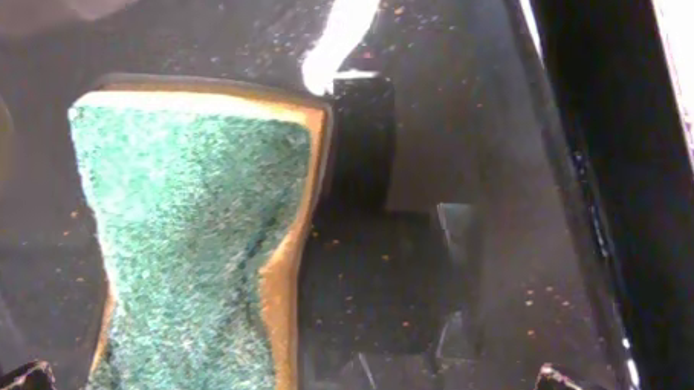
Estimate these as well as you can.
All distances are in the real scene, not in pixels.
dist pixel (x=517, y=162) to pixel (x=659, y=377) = 6.4 centimeters
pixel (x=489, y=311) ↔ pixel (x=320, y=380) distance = 5.1 centimeters
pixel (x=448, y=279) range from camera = 13.8 centimeters
